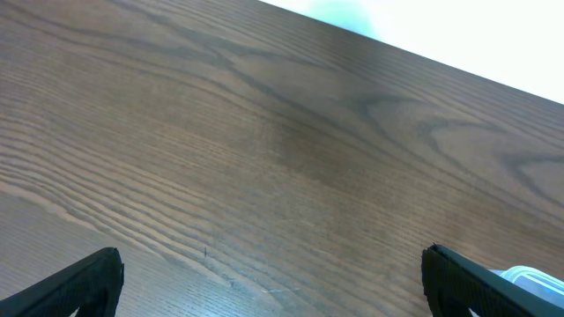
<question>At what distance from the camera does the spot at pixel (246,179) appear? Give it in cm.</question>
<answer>33.6</answer>
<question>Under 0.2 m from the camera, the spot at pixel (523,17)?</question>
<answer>No</answer>
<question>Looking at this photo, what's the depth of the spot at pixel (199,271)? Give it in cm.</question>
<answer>30.9</answer>
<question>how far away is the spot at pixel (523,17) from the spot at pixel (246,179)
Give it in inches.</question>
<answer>17.6</answer>
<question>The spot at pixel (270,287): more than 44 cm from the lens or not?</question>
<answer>No</answer>
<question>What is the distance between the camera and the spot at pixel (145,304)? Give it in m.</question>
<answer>0.299</answer>
